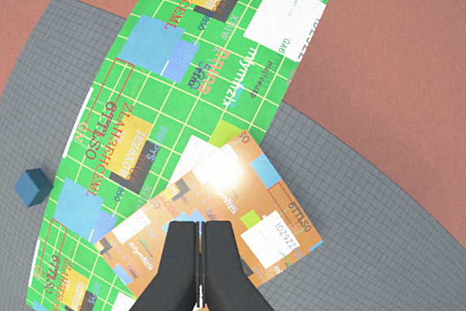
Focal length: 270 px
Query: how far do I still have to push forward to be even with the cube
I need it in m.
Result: 0.153
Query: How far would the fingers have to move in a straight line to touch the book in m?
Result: 0.157
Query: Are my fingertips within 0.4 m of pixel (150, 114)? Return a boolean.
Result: true
